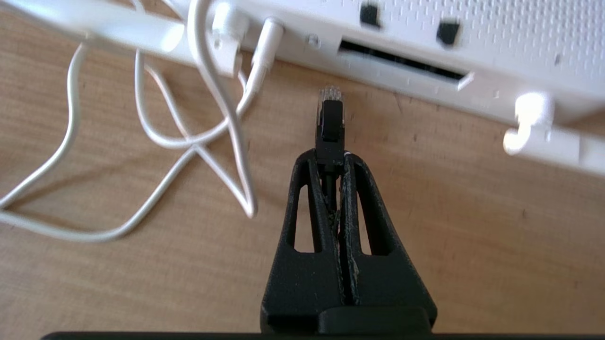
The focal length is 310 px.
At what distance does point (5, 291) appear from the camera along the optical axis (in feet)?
0.372

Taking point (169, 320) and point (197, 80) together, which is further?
point (197, 80)

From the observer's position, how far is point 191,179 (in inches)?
4.99

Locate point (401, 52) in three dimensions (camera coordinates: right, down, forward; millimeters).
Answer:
(37, -46, 113)

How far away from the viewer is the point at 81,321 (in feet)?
0.371

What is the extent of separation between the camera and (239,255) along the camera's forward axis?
12.2cm

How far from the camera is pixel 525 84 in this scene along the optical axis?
114 mm

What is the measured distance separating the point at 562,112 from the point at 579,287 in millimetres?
79

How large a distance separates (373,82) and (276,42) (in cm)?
5.0

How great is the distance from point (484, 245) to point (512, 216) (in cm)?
2.0

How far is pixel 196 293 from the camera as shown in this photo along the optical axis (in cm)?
11.8

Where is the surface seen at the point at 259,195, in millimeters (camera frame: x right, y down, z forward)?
(-18, 8, 128)

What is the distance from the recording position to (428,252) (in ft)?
0.425

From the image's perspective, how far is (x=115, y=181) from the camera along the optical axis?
0.124 m

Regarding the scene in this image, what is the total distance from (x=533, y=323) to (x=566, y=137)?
8.0cm

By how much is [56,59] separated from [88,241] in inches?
3.26

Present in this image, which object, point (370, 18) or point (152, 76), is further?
point (152, 76)

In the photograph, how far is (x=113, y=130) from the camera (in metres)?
0.128

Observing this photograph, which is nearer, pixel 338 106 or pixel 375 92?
pixel 338 106

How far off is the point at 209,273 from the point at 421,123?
0.373 feet

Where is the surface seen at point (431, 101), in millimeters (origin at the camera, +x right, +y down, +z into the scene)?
(60, -35, 142)
